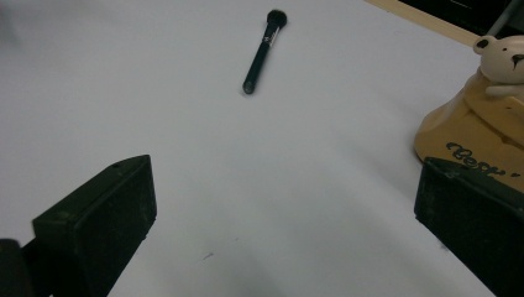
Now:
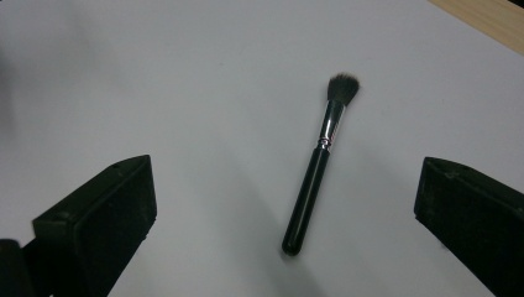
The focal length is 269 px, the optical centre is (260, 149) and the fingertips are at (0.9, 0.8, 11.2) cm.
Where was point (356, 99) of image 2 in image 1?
[286, 26]
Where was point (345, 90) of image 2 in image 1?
[279, 18]
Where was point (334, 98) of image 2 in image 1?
[271, 19]
